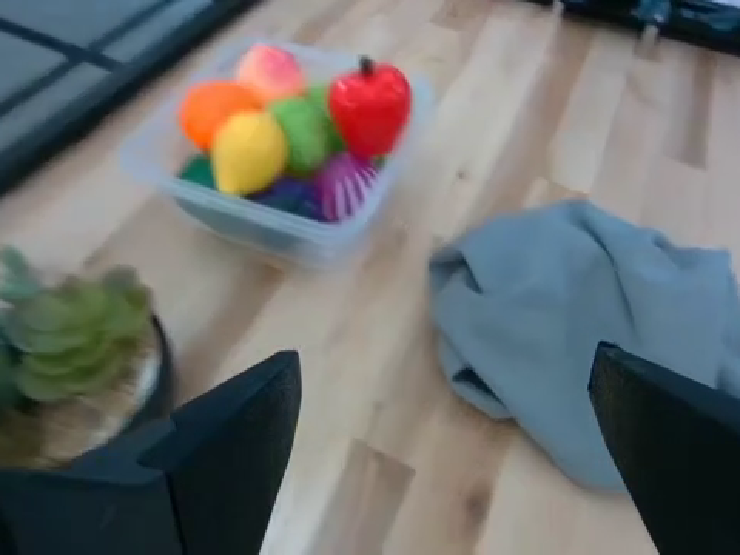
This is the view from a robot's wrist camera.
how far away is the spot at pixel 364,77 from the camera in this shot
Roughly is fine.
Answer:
roughly 32 cm
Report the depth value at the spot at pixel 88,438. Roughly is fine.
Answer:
roughly 22 cm
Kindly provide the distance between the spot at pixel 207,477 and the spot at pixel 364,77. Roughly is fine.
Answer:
roughly 29 cm
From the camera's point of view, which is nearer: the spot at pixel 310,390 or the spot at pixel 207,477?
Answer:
the spot at pixel 207,477
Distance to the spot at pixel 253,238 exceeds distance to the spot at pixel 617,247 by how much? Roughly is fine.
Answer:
roughly 5 cm
